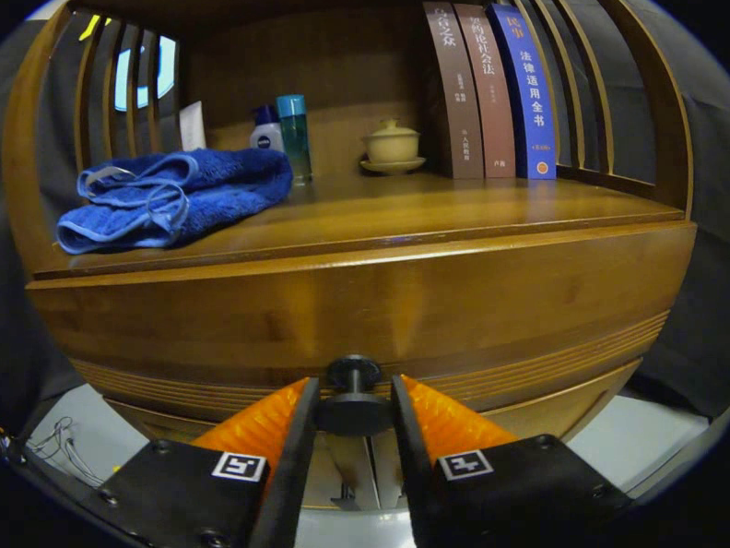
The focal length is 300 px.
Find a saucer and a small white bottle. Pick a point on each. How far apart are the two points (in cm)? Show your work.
Saucer: at (393, 168), depth ~ 36.6 cm
Small white bottle: at (265, 132), depth ~ 37.8 cm
Difference across the image ~ 18.8 cm
Depth difference = 37.8 - 36.6 = 1.2 cm
Distance = sqrt(difference across the image**2 + depth difference**2) = sqrt(18.8**2 + 1.2**2) = 18.8 cm
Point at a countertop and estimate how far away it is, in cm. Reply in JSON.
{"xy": [458, 207], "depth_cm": 17.7}
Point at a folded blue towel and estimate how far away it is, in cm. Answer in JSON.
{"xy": [173, 196], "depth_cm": 16.8}
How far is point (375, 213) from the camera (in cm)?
17.9
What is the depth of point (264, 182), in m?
0.26
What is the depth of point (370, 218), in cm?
16.9
